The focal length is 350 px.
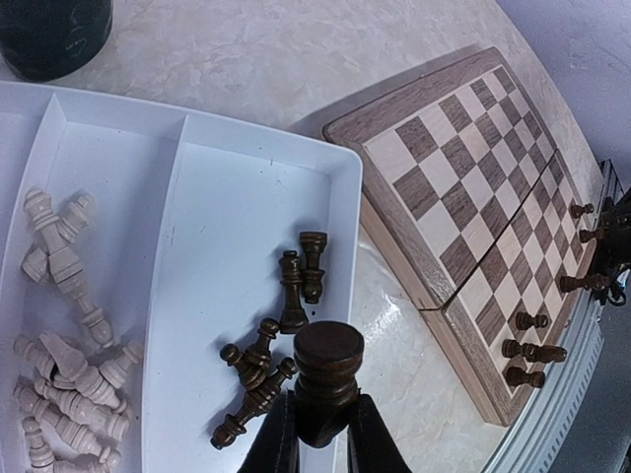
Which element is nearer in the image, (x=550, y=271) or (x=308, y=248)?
(x=308, y=248)

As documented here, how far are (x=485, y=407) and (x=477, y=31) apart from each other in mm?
435

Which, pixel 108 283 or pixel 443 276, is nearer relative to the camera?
pixel 108 283

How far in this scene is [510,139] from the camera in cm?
29.8

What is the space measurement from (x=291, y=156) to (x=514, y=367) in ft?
0.803

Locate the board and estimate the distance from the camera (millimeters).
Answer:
[444, 197], 243 millimeters

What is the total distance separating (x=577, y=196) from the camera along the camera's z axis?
0.348 meters

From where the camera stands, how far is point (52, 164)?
0.161 metres

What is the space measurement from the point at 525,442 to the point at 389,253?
277 millimetres

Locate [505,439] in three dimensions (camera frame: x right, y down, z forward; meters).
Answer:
(0.187, 0.201, 0.270)

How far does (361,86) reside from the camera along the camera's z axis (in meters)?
0.263

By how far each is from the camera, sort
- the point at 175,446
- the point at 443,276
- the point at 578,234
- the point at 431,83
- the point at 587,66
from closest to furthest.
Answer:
the point at 175,446, the point at 443,276, the point at 431,83, the point at 578,234, the point at 587,66

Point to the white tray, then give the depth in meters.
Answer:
(247, 197), 0.207 meters

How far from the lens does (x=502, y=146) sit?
0.288 metres

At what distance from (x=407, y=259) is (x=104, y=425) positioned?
0.206 m

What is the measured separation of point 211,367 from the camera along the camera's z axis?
0.183m

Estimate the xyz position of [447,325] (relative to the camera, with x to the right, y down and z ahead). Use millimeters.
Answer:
(92, 62, 229)

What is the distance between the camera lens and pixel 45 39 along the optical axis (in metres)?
0.129

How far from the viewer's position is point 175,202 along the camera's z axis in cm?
19.0
